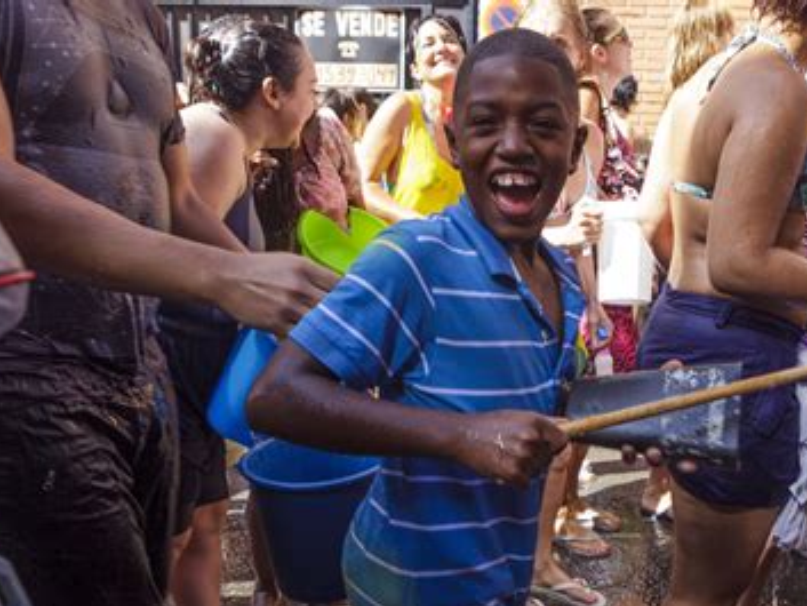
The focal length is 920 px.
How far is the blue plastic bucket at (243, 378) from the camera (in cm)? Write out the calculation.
Endpoints: (252, 328), (228, 440)
Actual span ≈ 29.0 cm
Span in pixels = √((252 − 228)² + (440 − 328)²) = 115 px
Depth = focal length × actual span / span in pixels = 920 × 29.0 / 115 = 232.0 cm
